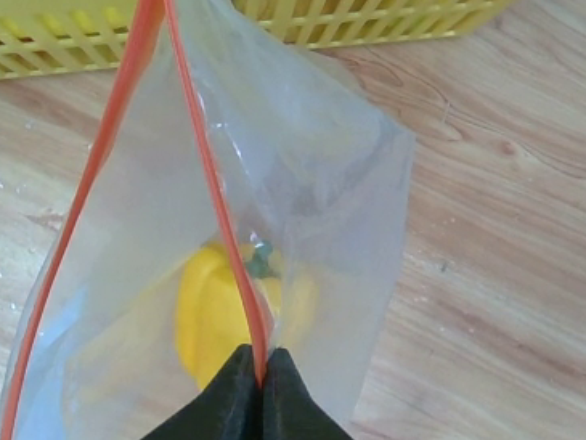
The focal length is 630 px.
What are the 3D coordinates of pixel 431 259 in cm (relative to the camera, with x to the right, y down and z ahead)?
(8.8, 2.6, 39.9)

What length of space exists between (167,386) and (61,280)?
0.09 meters

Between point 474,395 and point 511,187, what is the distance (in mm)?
137

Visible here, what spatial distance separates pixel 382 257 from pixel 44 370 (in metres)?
0.22

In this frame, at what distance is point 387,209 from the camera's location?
1.305 feet

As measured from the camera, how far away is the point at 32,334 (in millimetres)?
372

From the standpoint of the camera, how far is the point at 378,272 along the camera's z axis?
394 mm

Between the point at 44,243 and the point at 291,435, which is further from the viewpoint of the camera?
the point at 44,243

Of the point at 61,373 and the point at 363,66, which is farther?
the point at 363,66

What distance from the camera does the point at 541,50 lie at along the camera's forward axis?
0.42 metres

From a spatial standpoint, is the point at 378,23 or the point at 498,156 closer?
the point at 378,23

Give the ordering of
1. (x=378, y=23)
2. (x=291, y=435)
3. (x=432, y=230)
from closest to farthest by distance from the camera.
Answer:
(x=291, y=435) → (x=378, y=23) → (x=432, y=230)

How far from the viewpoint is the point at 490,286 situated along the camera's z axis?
40.0cm

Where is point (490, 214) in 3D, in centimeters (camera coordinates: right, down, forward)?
(12.8, -0.3, 40.6)

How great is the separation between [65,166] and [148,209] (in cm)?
5.9

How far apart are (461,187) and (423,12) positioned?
0.11 meters

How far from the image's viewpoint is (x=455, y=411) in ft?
1.27

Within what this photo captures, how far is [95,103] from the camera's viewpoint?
39.5 centimetres

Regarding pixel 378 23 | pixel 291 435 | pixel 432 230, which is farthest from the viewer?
pixel 432 230

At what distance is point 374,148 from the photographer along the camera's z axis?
0.40 metres

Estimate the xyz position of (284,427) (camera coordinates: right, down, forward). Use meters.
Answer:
(-0.001, 0.031, 0.091)

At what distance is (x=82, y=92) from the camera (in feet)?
1.29

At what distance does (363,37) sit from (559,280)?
199 mm
